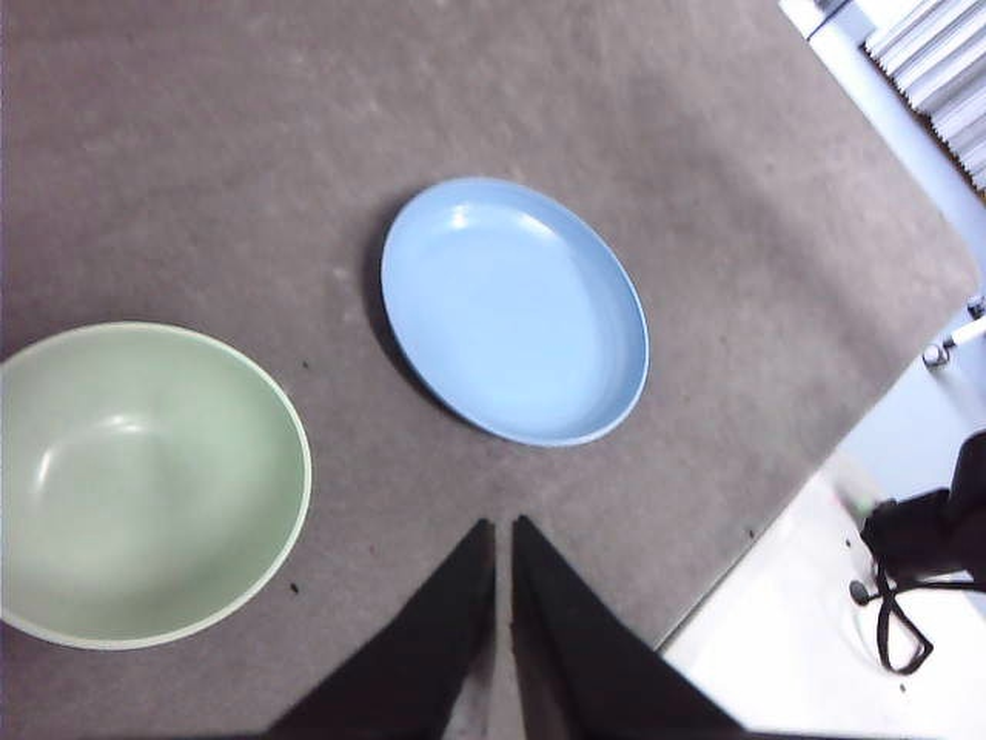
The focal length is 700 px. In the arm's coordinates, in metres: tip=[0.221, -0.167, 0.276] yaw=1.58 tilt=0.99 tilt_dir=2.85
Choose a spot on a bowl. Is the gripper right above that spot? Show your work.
Bowl: pixel (139, 478)
Going straight down, the gripper lands at: (277, 711)
Gap right in the image: about -0.082 m
Gap up in the image: about 0.097 m
Image right, in the arm's axes = (cos(yaw), sin(yaw)) = (cos(1.58), sin(1.58)) = (-0.009, 1.000)
Image up, in the arm's axes = (-sin(yaw), cos(yaw)) = (-1.000, -0.009)
Move = gap right * image right + gap up * image up = -0.082 * (-0.009, 1.000) + 0.097 * (-1.000, -0.009) = (-0.096, -0.083) m
Goal = tip + move = (0.221, -0.167) + (-0.096, -0.083) = (0.125, -0.250) m
Length of the move = sqrt((-0.096)^2 + (-0.083)^2) = 0.127 m
Lined up (within 0.02 m)? 0.127 >= 0.02, so no
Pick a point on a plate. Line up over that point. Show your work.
Plate: pixel (515, 309)
Going straight down, the gripper lands at: (277, 711)
Gap right in the image: about 0.116 m
Gap up in the image: about 0.255 m
Image right, in the arm's axes = (cos(yaw), sin(yaw)) = (cos(1.58), sin(1.58)) = (-0.009, 1.000)
Image up, in the arm's axes = (-sin(yaw), cos(yaw)) = (-1.000, -0.009)
Move = gap right * image right + gap up * image up = 0.116 * (-0.009, 1.000) + 0.255 * (-1.000, -0.009) = (-0.256, 0.114) m
Goal = tip + move = (0.221, -0.167) + (-0.256, 0.114) = (-0.035, -0.053) m
Length of the move = sqrt((-0.256)^2 + 0.114^2) = 0.280 m
Lined up to begin with (within 0.02 m)? 0.280 >= 0.02, so no
